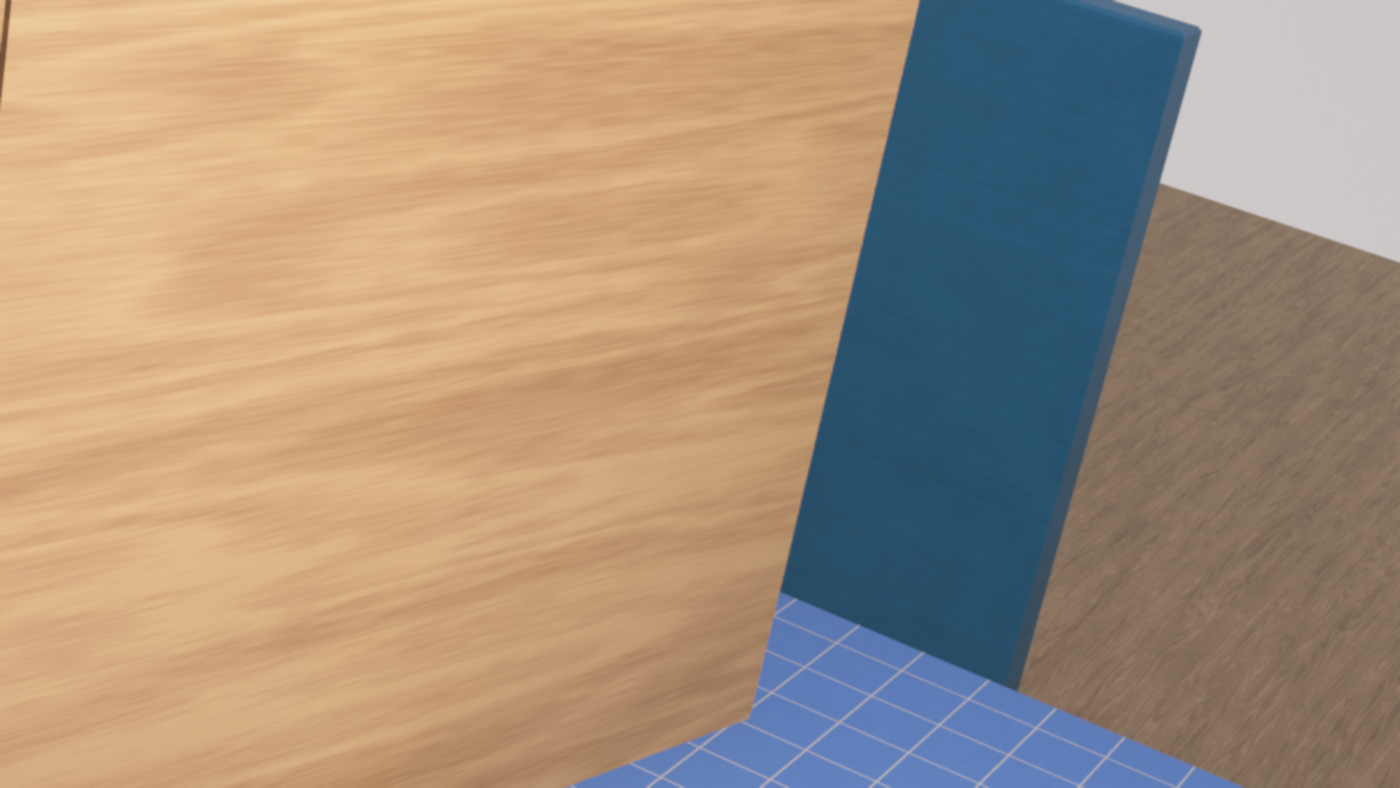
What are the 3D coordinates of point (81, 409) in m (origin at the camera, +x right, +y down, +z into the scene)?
(-0.230, 0.006, 0.959)

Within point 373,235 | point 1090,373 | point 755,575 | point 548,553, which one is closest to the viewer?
point 373,235

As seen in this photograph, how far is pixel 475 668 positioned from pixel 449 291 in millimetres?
207

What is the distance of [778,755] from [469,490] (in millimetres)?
303

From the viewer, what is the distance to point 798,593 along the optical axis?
2608 mm

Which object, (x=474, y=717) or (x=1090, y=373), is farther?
(x=1090, y=373)

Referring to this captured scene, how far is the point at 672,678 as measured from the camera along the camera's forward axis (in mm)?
1326

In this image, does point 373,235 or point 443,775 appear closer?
point 373,235

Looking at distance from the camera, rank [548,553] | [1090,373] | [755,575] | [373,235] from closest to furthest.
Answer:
[373,235], [548,553], [755,575], [1090,373]

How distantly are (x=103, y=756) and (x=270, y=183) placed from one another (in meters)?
0.246

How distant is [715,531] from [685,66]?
0.883 feet

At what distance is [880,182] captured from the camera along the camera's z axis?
8.051 ft

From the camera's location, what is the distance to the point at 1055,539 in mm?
2498

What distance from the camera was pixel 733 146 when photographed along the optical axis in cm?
118.7

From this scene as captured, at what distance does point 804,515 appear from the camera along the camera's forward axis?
8.472ft

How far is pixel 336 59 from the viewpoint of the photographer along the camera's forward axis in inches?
38.74

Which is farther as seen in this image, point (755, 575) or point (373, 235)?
point (755, 575)

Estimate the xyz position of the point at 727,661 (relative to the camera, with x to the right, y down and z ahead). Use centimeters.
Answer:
(1.4, 14.1, 135.8)

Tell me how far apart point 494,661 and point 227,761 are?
15.6cm

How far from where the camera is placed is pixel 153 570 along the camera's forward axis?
1.020m

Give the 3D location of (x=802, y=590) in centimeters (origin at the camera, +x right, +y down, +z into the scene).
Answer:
(10.4, 19.9, 260.5)

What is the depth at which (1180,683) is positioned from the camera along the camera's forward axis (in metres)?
3.415

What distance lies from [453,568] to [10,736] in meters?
0.230
